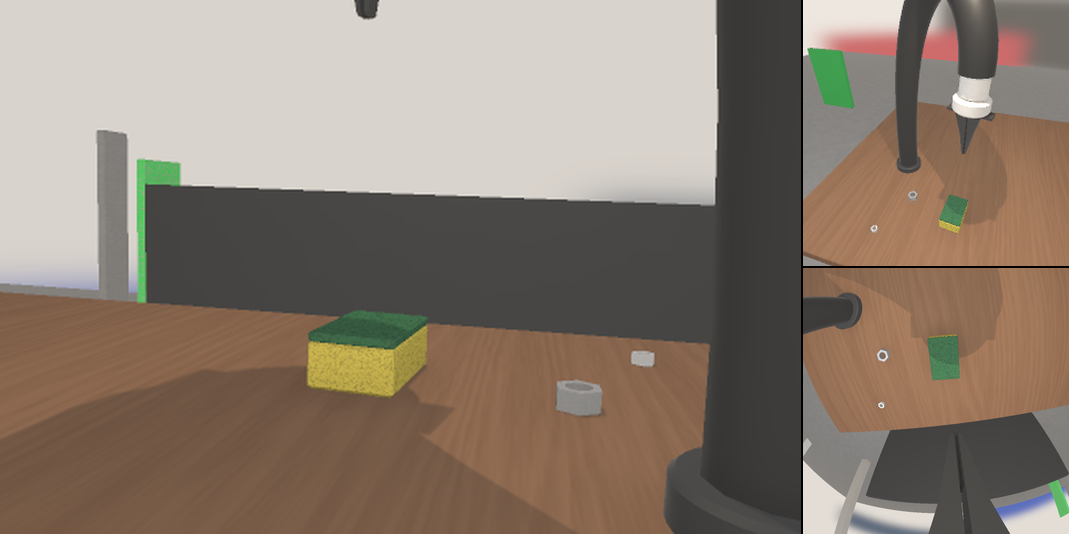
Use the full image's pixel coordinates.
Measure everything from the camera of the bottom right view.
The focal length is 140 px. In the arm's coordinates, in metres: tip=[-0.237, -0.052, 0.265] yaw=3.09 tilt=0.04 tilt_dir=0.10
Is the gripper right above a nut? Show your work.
Nut: pixel (880, 355)
Going straight down, the gripper lands at: (950, 360)
Error right in the picture ≈ -0.160 m
Error up in the picture ≈ 0.006 m
Picture right, in the arm's axes = (cos(yaw), sin(yaw)) = (cos(3.09), sin(3.09)) = (-0.999, 0.052)
Picture up, in the arm's axes = (-sin(yaw), cos(yaw)) = (-0.052, -0.999)
Move = error right × picture right + error up × picture up = -0.160 × (-0.999, 0.052) + 0.006 × (-0.052, -0.999) = (0.160, -0.014) m
Goal = tip + move = (-0.237, -0.052) + (0.160, -0.014) = (-0.077, -0.066) m
Length of the move = √(0.160² + (-0.014)²) = 0.161 m
Lined up (within 0.02 m)? 0.161 ≥ 0.02, so no
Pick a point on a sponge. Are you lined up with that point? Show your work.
Sponge: pixel (943, 357)
Going straight down, the gripper lands at: (950, 360)
Error right in the picture ≈ -0.012 m
Error up in the picture ≈ 0.005 m
Picture right, in the arm's axes = (cos(yaw), sin(yaw)) = (cos(3.09), sin(3.09)) = (-0.999, 0.052)
Picture up, in the arm's axes = (-sin(yaw), cos(yaw)) = (-0.052, -0.999)
Move = error right × picture right + error up × picture up = -0.012 × (-0.999, 0.052) + 0.005 × (-0.052, -0.999) = (0.012, -0.006) m
Goal = tip + move = (-0.237, -0.052) + (0.012, -0.006) = (-0.225, -0.058) m
Length of the move = √(0.012² + (-0.006)²) = 0.013 m
Lined up (within 0.02 m)? 0.013 < 0.02, so yes
